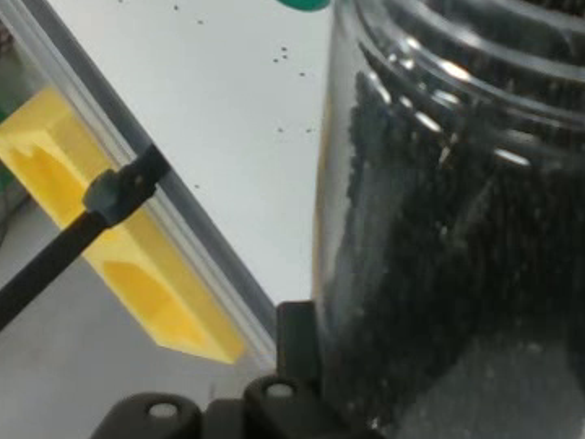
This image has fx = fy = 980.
The estimated distance from the yellow block at (116, 243) to the point at (86, 165) is 10 cm.
Looking through the camera, the point at (181, 116) is about 63 cm away.
The estimated depth of the point at (46, 339) from the camera is 173 cm.
The yellow block at (116, 243) is at a depth of 94 cm.
The range from the camera to the point at (86, 165) is 87 cm.
